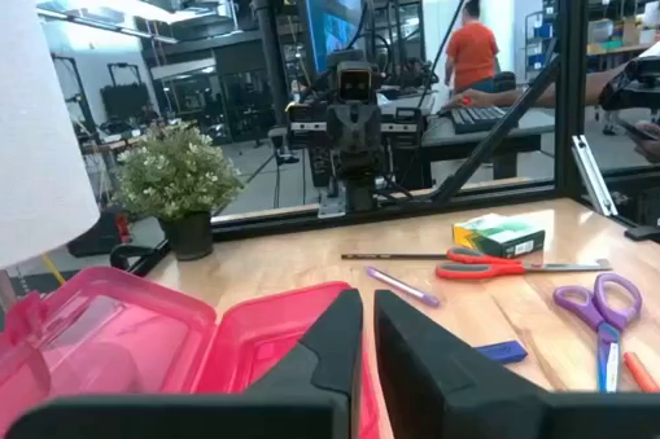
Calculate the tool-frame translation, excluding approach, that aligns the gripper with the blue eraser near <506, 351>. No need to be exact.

right 14cm and down 16cm

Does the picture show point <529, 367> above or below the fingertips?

below

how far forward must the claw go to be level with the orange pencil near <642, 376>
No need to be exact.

16cm

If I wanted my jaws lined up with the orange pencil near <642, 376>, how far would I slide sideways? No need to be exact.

right 22cm

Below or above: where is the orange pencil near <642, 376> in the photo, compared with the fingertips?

below

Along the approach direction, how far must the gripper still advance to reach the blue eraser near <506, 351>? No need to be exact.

21cm

